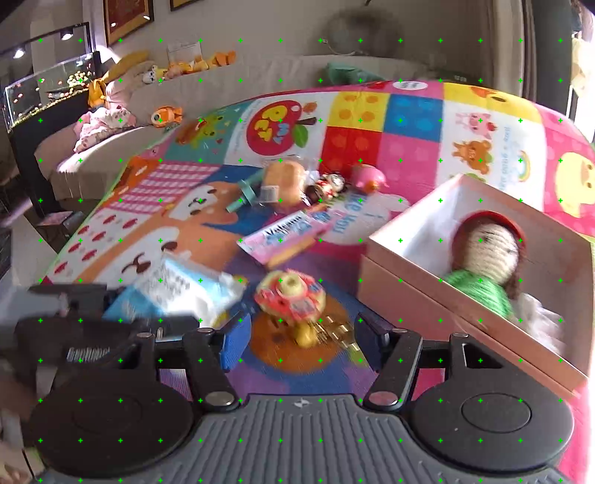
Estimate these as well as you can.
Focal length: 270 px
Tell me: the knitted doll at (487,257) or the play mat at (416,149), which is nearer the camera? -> Of the knitted doll at (487,257) and the play mat at (416,149), the camera is closer to the knitted doll.
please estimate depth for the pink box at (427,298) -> The scene depth at the pink box at (427,298) is 177 mm.
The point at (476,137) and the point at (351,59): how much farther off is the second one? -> Subtracting the depth of the point at (476,137) from that of the point at (351,59) gives 549 mm.
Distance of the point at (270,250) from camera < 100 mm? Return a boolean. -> false
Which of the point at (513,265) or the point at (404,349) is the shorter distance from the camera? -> Comparing how far the point at (513,265) and the point at (404,349) are from the camera, the nearer is the point at (404,349).
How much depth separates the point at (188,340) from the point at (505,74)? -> How much farther the point at (505,74) is than the point at (188,340) from the camera: 417 mm.
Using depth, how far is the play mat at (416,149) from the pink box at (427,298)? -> The Euclidean distance from the play mat at (416,149) to the pink box at (427,298) measures 316 mm.
